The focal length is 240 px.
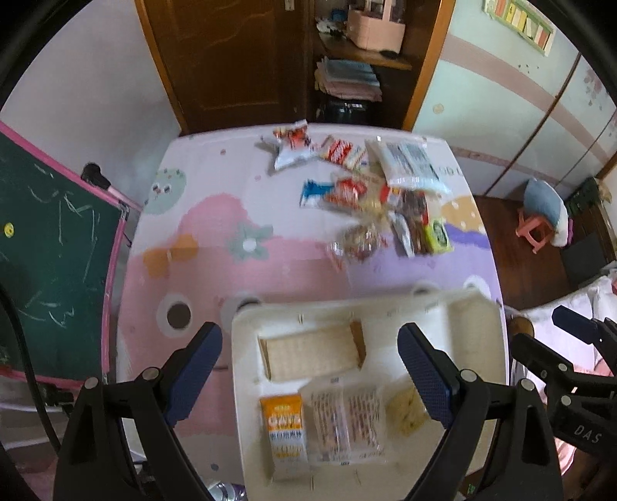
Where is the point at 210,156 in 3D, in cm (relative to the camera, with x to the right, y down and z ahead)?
(-19.3, -21.0, 41.5)

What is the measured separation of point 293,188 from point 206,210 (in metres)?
0.150

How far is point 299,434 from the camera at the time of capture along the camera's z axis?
0.750 ft

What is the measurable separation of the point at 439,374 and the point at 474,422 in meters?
0.026

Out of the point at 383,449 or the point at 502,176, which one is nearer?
the point at 383,449

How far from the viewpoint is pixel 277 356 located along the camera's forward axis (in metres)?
0.273

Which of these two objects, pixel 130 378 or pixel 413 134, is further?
pixel 413 134

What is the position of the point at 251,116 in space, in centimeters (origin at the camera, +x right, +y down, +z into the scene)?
(-35.4, -93.1, 128.5)

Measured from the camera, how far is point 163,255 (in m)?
0.338

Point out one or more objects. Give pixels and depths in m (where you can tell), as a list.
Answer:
- white tray (478, 347): 0.247 m
- orange packet (285, 428): 0.232 m
- patterned tablecloth (201, 231): 0.352 m
- tan cracker pack (312, 355): 0.273 m
- green chalkboard (58, 270)
- clear red-printed packet (347, 420)

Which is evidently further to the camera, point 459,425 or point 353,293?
point 353,293

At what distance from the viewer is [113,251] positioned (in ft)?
1.565

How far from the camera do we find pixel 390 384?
269mm

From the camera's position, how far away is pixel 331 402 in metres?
0.232

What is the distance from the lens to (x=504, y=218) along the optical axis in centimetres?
118.6

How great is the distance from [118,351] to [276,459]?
29.5cm

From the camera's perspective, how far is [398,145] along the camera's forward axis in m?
0.391

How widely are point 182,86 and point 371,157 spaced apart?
137.4 centimetres
